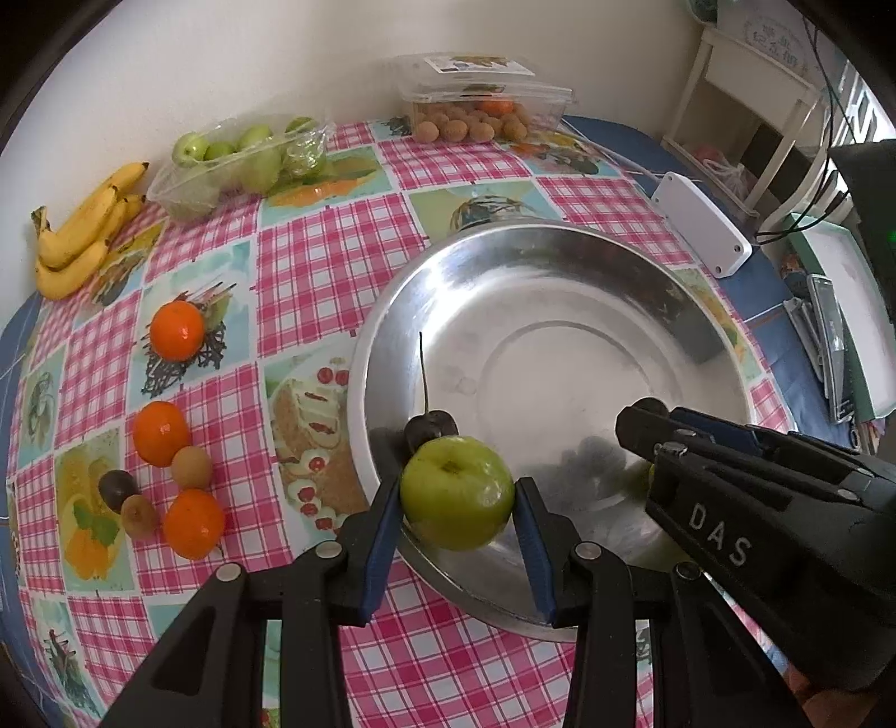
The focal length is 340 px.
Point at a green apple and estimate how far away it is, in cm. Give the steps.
Location: (457, 493)
Opposite edges: (400, 493), (514, 493)
Span in pixels = 514 - 400 = 114 px
Real span ≈ 3.5 cm
Distance = focal length * real span / span in pixels = 340 * 3.5 / 114 = 10.4 cm
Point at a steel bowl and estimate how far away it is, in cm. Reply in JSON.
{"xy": [560, 269], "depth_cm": 20.9}
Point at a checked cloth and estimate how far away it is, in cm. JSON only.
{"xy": [314, 269], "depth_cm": 20.8}
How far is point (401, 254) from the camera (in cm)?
21.7
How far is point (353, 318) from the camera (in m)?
0.194
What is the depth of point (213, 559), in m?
0.134
